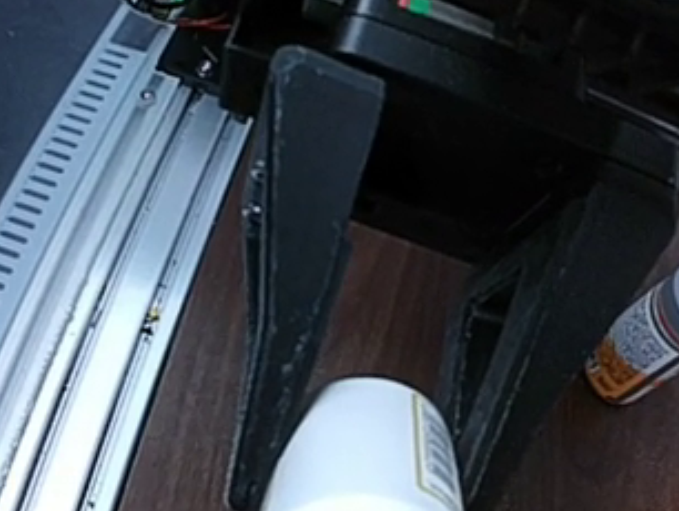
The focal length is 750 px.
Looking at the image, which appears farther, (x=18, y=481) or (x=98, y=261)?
(x=98, y=261)

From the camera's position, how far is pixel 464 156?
0.143 meters

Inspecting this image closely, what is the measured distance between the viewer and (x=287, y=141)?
0.395 feet

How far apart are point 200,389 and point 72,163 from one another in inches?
6.64

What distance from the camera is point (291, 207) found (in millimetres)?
121

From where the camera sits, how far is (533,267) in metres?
0.135

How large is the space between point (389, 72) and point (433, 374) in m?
0.351

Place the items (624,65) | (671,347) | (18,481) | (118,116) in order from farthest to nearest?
1. (118,116)
2. (671,347)
3. (18,481)
4. (624,65)

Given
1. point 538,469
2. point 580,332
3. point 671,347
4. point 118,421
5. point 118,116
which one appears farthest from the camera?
point 118,116

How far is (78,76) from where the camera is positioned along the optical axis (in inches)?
19.36

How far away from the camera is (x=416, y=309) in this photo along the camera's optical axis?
0.477m

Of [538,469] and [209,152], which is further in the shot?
[209,152]

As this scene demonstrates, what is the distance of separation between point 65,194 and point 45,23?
0.154 m

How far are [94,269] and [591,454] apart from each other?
331mm

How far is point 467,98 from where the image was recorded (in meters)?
0.125

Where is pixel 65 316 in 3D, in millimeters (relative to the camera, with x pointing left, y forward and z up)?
(154, 405, -34)

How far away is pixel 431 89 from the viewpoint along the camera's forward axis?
0.126 m

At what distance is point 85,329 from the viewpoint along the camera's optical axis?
0.405m

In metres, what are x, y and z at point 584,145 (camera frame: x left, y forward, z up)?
(-0.043, 0.128, 0.019)

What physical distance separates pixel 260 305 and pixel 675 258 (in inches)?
21.09

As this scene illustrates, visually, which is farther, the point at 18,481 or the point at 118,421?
the point at 118,421

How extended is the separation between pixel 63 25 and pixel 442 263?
1.061ft

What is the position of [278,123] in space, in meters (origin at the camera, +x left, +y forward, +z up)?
(0.010, 0.120, 0.021)
